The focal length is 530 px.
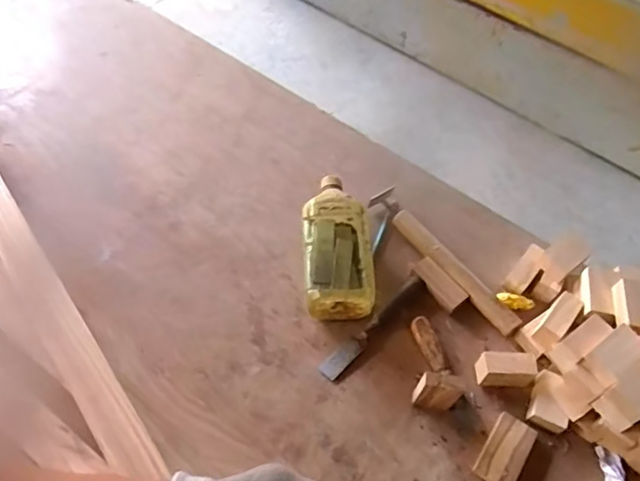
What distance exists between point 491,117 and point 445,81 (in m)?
0.231

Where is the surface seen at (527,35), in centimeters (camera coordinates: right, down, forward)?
(68.8, -67.9, 174.9)

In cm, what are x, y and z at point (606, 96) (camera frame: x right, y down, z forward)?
(94.6, -47.4, 173.0)

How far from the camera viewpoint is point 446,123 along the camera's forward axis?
6.160 feet

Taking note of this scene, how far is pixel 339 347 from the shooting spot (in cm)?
67.5

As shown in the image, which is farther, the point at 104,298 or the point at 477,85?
the point at 477,85

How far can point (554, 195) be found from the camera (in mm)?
1731

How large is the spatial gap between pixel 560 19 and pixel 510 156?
1.467 feet

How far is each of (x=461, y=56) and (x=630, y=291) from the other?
1.497m

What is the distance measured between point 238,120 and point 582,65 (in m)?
1.352

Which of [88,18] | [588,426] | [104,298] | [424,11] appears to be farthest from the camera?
[424,11]

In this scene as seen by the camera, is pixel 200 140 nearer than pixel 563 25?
Yes

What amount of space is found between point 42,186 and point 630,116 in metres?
1.713

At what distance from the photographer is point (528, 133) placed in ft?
6.125

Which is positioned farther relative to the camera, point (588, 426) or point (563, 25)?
point (563, 25)

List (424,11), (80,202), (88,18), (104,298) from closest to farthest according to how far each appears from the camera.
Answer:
1. (104,298)
2. (80,202)
3. (88,18)
4. (424,11)

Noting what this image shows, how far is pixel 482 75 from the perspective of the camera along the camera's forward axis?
193.8 centimetres

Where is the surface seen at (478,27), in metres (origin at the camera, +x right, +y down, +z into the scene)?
(0.536, -0.719, 1.790)

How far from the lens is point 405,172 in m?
0.825

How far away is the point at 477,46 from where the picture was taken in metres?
1.856

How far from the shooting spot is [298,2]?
221.1 centimetres

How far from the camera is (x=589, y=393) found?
583 millimetres

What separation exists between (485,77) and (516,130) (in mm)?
235
